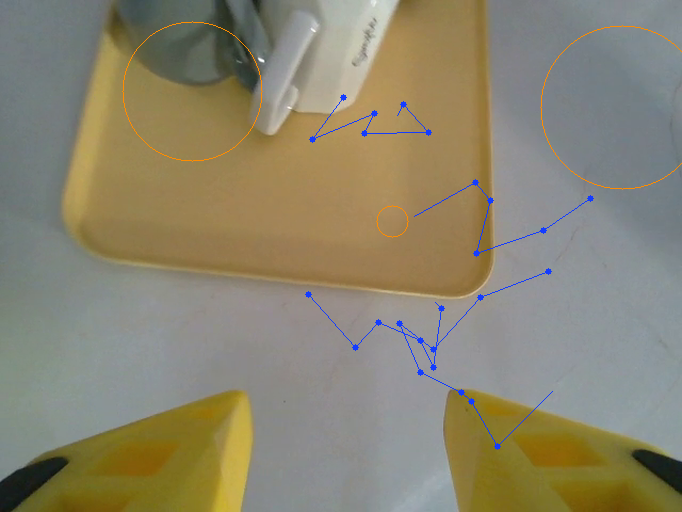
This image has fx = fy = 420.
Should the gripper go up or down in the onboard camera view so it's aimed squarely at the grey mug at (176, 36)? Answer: up
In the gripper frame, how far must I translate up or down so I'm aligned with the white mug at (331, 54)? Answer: up by 2.8 inches
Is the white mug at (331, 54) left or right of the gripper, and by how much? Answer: left by 0.3 inches
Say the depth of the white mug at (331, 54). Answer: around 9.4 inches
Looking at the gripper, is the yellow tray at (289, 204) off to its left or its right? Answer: left
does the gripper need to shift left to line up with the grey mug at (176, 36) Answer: yes
